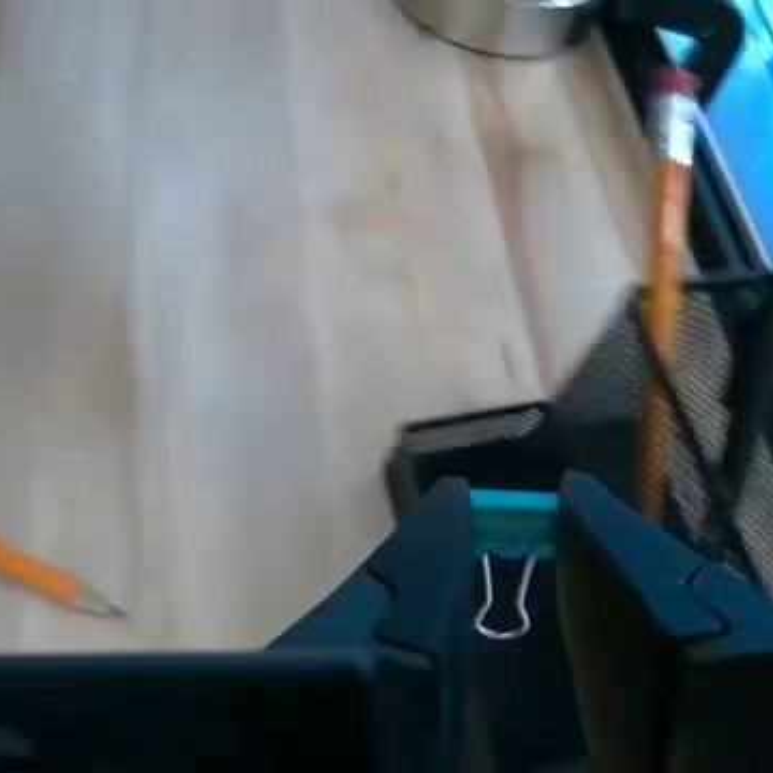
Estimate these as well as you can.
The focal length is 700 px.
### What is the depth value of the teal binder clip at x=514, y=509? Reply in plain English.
It's roughly 101 millimetres from the lens.

